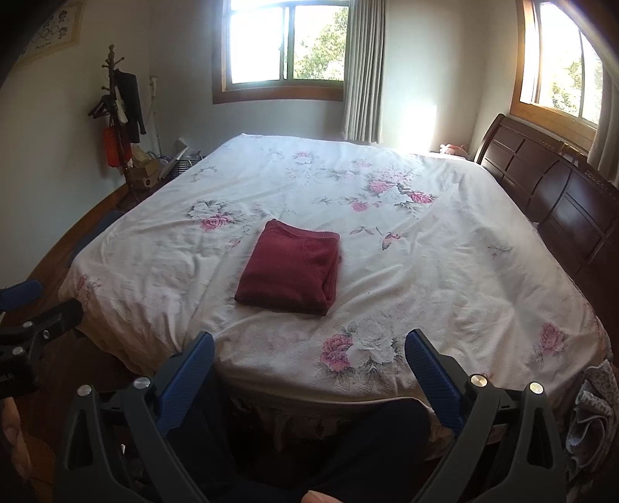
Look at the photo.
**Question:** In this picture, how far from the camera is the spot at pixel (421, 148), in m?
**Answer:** 1.870

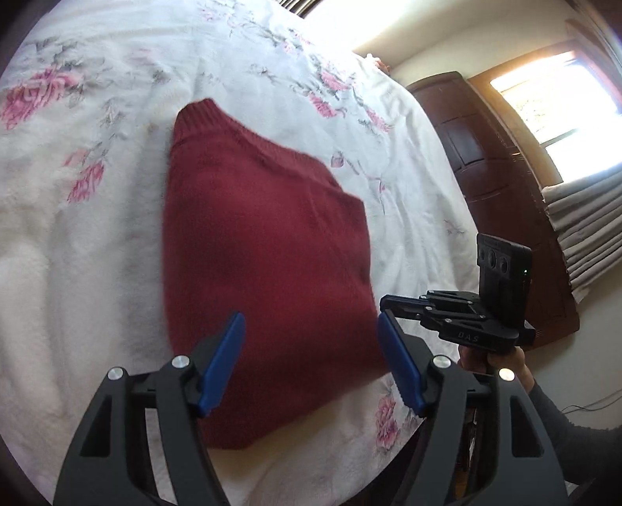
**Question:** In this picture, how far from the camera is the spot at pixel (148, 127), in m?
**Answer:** 0.179

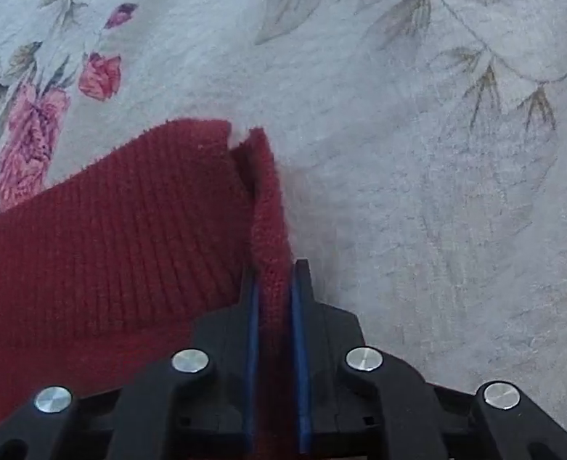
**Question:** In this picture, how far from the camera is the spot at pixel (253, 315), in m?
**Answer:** 0.096

